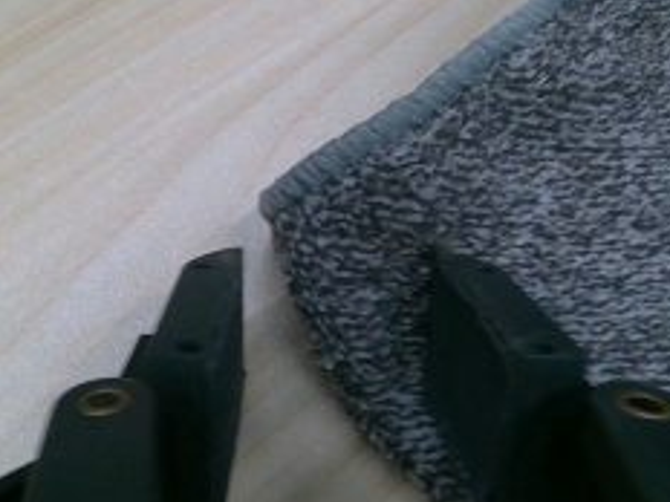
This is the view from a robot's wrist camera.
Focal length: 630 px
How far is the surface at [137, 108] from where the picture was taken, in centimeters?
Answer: Looks like 13.3 centimeters.
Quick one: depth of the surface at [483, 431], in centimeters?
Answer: Maybe 7.6 centimeters.
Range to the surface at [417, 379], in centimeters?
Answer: The surface at [417, 379] sits about 9.3 centimeters away.
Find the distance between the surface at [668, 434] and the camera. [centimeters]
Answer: Roughly 6.4 centimeters from the viewpoint.
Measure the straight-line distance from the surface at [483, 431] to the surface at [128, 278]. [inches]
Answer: Estimated: 2.8 inches.
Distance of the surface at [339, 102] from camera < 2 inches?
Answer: no
